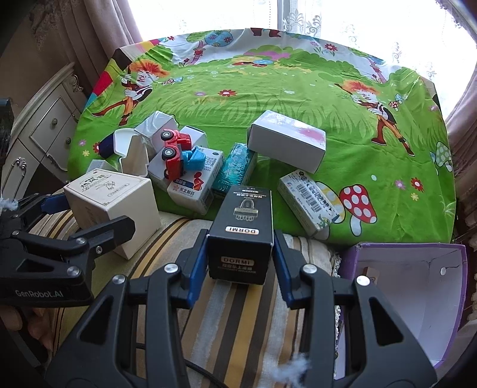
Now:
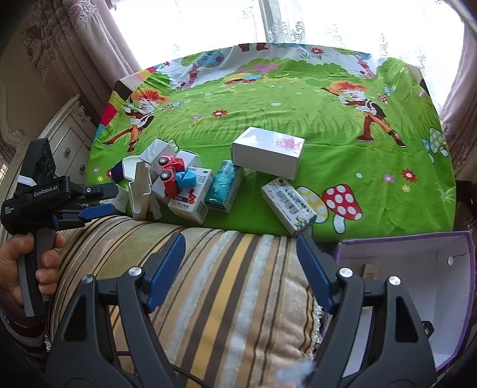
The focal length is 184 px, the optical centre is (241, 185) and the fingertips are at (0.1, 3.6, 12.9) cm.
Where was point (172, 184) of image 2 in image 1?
[176, 164]
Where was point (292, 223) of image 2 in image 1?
[314, 222]
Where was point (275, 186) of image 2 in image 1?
[295, 178]
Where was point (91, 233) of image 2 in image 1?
[70, 219]
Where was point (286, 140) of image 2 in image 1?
[310, 130]
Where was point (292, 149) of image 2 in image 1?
[318, 141]
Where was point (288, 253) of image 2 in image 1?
[311, 258]
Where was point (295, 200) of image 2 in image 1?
[317, 196]
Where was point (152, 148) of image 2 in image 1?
[151, 121]
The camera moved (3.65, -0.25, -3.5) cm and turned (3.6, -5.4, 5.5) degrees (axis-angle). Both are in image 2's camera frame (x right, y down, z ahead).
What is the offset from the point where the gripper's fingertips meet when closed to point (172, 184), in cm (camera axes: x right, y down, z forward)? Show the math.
Same point in image 1: (176, 164)
Lens distortion: too large to triangulate
Depth by eye ≈ 21.3 cm
Right of the camera ≈ -8.4 cm
Down from the camera ≈ -0.2 cm
From the fingertips = (right, down, depth) - fingertips = (-8.4, -0.2, 21.3) - (0.1, 3.6, 12.9) = (-8.5, -3.8, 8.4) cm
Between the fingers? no
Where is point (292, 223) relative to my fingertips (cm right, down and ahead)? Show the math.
Same point in image 1: (314, 222)
Lens distortion: too large to triangulate
Depth by eye ≈ 19.6 cm
Right of the camera ≈ 5.6 cm
Down from the camera ≈ 4.3 cm
From the fingertips = (right, down, depth) - fingertips = (5.6, 4.3, 19.6) - (0.1, 3.6, 12.9) = (5.5, 0.7, 6.7) cm
Between the fingers? no
